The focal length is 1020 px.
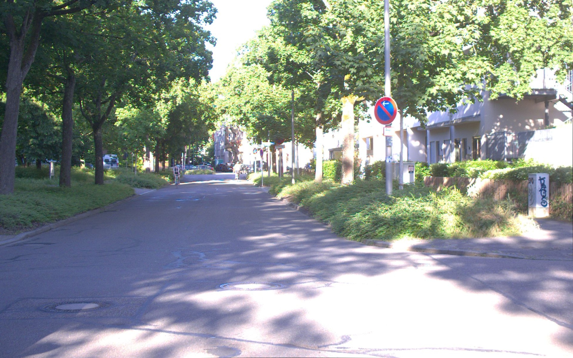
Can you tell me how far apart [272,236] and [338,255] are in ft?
14.5

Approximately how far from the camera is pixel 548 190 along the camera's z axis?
25.0m

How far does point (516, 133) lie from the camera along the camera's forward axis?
46.1 m

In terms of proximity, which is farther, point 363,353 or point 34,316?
point 34,316

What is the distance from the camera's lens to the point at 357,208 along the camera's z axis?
22.6 metres

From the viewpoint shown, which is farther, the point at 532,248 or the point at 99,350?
the point at 532,248

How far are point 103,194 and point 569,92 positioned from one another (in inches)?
808

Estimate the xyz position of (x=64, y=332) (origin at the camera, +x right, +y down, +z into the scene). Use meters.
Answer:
(-1.96, 1.39, 9.09)

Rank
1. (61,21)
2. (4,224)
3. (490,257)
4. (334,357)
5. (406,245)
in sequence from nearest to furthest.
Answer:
(334,357) → (490,257) → (406,245) → (4,224) → (61,21)

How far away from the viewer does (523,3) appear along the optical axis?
104ft

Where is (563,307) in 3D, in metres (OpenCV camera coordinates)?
(2.83, 1.33, 10.37)

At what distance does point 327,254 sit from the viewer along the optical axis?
629 inches

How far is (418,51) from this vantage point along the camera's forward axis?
23677mm

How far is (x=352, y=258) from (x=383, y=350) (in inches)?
277

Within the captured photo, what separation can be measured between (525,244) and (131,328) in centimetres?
1007

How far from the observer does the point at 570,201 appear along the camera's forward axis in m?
23.9

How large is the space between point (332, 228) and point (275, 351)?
14.5 meters

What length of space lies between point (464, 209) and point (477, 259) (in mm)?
4745

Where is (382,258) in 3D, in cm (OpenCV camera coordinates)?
(146, 124, 1529)

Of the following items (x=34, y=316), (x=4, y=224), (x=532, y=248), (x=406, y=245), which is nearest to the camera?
(x=34, y=316)

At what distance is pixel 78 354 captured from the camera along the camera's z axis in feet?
26.2

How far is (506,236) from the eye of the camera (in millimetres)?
18639
